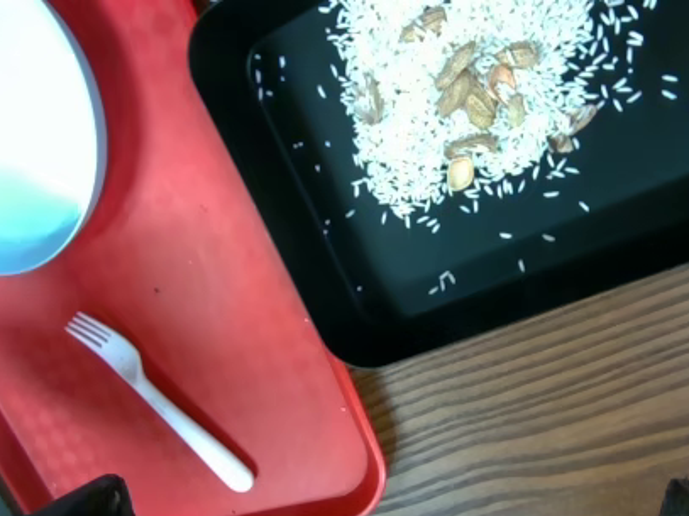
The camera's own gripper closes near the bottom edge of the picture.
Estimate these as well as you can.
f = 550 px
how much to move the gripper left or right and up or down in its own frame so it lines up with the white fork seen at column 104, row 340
191 mm to the left / 99 mm down.
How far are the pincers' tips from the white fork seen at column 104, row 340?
323 mm.
